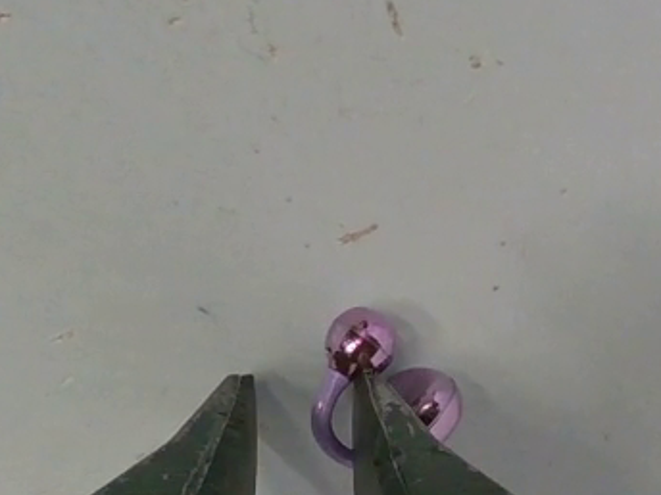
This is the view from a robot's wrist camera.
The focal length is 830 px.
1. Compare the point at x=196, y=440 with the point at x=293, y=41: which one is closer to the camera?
The point at x=196, y=440 sits closer.
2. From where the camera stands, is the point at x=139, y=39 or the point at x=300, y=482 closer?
The point at x=139, y=39, by the look of it.
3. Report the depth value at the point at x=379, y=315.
Looks like 0.155 metres.
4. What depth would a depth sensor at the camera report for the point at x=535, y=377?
Roughly 0.172 metres.
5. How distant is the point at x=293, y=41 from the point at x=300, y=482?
Best guess: 0.083 metres.
